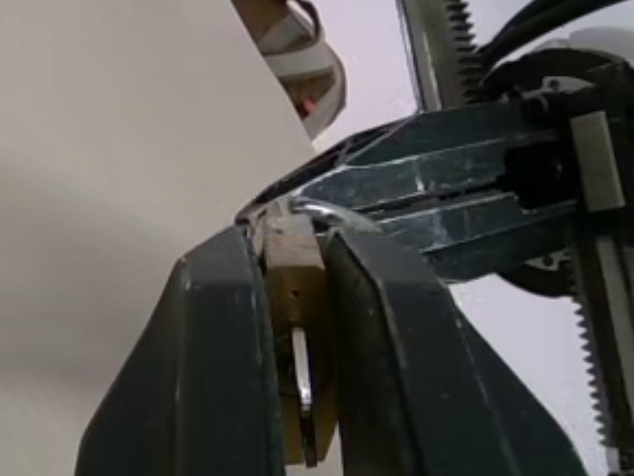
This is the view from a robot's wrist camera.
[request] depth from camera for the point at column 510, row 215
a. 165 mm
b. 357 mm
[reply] a
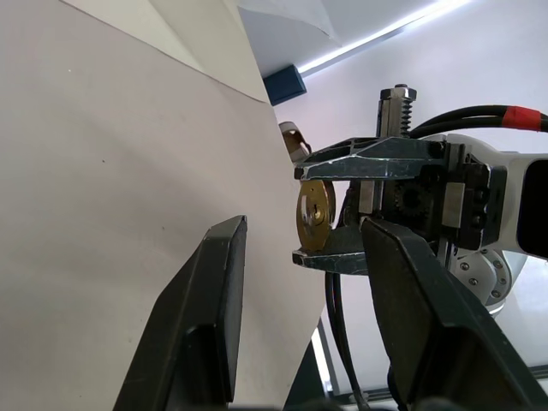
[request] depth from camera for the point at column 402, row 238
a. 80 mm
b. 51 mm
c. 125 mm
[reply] a
